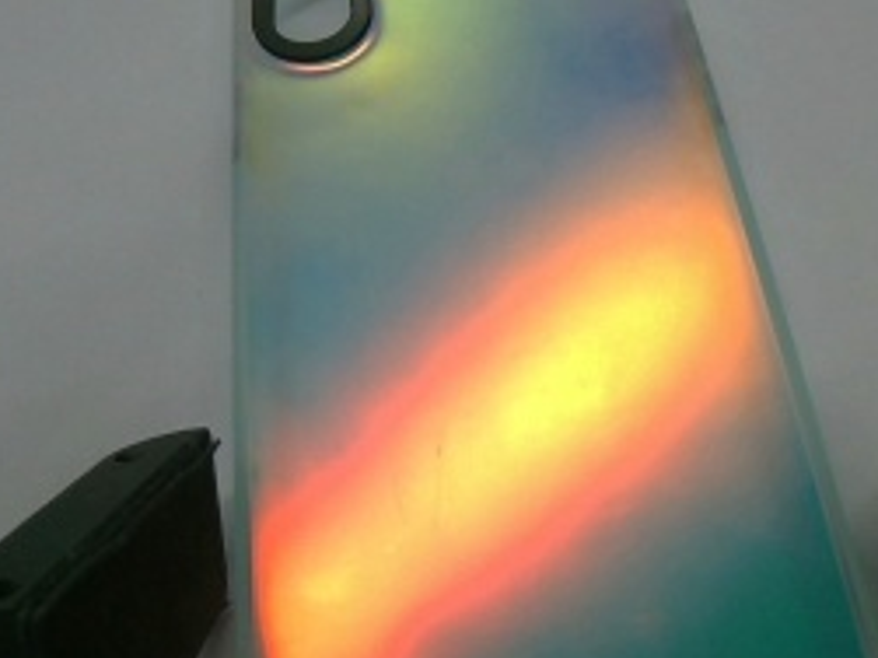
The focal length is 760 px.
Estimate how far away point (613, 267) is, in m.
0.101
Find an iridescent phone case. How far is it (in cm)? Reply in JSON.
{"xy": [550, 635], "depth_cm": 8.6}
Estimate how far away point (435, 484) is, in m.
0.092
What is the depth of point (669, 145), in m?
0.122
